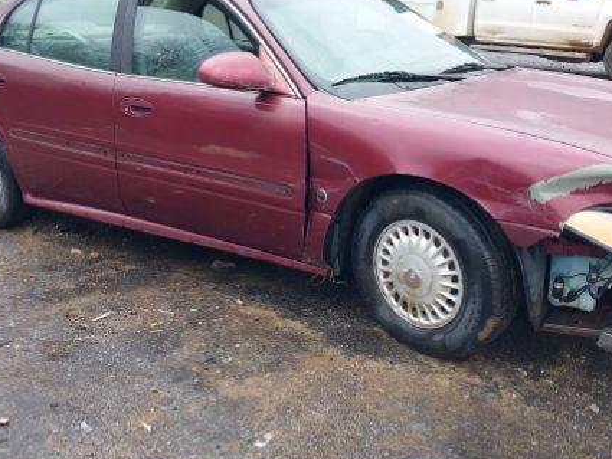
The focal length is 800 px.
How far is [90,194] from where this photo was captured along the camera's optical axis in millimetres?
4526

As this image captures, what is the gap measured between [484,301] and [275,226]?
106 centimetres

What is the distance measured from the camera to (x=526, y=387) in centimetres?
326

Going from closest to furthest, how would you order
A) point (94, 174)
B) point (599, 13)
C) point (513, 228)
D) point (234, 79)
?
1. point (513, 228)
2. point (234, 79)
3. point (94, 174)
4. point (599, 13)

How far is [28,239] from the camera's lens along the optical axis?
5056 mm

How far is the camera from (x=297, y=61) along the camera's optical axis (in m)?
3.67

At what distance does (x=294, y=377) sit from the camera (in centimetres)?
334

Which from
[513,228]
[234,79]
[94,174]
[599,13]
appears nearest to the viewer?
[513,228]

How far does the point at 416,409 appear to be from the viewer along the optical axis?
10.2ft

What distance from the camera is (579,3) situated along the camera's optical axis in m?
13.3

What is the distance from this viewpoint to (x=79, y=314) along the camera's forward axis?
3978 millimetres

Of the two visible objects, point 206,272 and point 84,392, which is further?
point 206,272

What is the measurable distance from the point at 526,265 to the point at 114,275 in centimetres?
237

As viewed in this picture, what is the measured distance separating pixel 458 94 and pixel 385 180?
0.60 m

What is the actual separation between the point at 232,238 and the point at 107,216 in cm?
92

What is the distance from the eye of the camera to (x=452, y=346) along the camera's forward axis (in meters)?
3.37

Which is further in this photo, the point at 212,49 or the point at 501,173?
the point at 212,49

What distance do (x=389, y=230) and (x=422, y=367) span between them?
23.5 inches

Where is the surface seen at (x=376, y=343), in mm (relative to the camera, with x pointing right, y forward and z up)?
(319, 3628, -513)

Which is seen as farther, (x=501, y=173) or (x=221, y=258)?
(x=221, y=258)

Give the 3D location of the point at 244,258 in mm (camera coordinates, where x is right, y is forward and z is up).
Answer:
(-360, 4679, -167)

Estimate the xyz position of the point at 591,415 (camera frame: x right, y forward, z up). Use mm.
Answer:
(1095, 3067, -713)

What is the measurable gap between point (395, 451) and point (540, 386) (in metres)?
0.78
